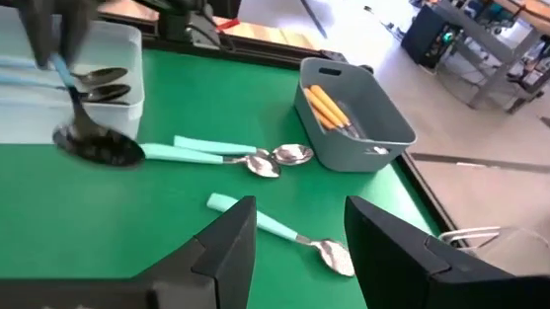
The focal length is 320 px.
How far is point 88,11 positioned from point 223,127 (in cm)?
26.4

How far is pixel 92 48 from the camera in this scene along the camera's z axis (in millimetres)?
462

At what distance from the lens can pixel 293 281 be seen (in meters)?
0.338

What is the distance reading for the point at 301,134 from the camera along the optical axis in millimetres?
517

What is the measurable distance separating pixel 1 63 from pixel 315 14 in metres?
3.377

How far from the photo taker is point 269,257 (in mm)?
350

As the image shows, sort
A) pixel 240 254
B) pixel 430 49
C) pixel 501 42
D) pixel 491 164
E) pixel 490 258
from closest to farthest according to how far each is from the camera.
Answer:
pixel 240 254
pixel 490 258
pixel 491 164
pixel 501 42
pixel 430 49

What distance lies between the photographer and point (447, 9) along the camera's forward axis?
320.3 centimetres

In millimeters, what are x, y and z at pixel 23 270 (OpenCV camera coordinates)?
(-213, 98, 270)

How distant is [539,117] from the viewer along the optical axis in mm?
3265

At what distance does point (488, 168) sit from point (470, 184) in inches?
13.09

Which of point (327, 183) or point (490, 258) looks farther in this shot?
point (327, 183)

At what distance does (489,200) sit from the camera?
200.8 cm

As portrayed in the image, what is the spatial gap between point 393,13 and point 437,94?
153.1cm

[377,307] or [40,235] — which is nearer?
[377,307]

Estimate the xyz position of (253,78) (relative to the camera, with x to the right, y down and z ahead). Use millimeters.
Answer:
(-40, -140, 592)

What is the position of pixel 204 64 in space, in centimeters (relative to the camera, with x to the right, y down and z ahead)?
(-12.5, -16.1, 57.5)

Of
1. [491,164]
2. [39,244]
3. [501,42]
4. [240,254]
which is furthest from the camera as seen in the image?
[501,42]

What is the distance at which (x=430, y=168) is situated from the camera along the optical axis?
80.92 inches

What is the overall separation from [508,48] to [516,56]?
106 mm

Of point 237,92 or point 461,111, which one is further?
point 461,111

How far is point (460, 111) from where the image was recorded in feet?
9.210

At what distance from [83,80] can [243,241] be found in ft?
1.503
